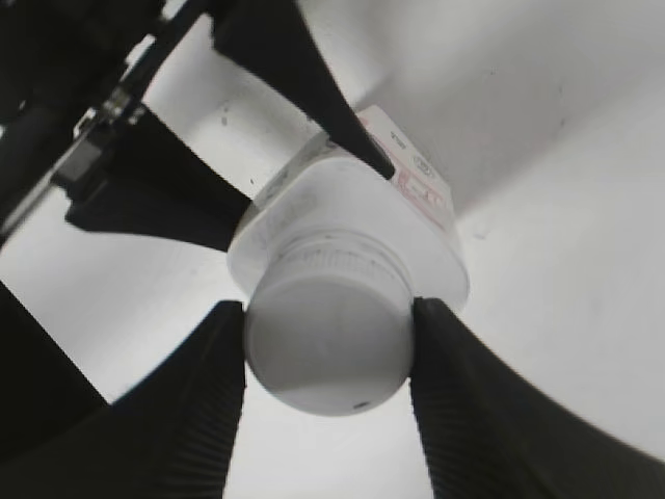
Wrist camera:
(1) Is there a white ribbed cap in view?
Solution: Yes.
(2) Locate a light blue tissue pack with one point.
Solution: I can't spot any light blue tissue pack.
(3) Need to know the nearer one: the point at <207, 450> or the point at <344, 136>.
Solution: The point at <207, 450>.
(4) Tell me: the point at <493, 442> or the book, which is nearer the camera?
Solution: I don't see any book in this image.
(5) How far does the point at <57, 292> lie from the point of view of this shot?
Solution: 10.6 inches.
